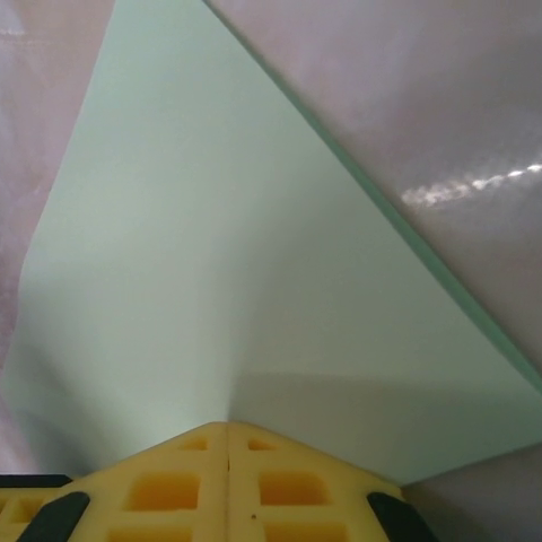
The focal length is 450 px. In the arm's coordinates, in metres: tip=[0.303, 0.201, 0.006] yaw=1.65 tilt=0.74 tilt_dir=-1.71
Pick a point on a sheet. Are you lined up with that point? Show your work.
Sheet: at (229, 260)
Where the gripper would land if lowered straight down: (232, 443)
Gap right in the image ≈ 0.000 m
Gap up in the image ≈ 0.040 m
Image right, in the arm's axes = (cos(yaw), sin(yaw)) = (cos(1.65), sin(1.65)) = (-0.079, 0.997)
Image up, in the arm's axes = (-sin(yaw), cos(yaw)) = (-0.997, -0.079)
Move = gap right · image right + gap up · image up = 0.000 · (-0.079, 0.997) + 0.040 · (-0.997, -0.079) = (-0.040, -0.003) m
New position = tip + move = (0.303, 0.201) + (-0.040, -0.003) = (0.263, 0.198) m
Distance to move = √((-0.040)² + (-0.003)²) = 0.040 m
Lined up (within 0.02 m)? 0.040 ≥ 0.02, so no
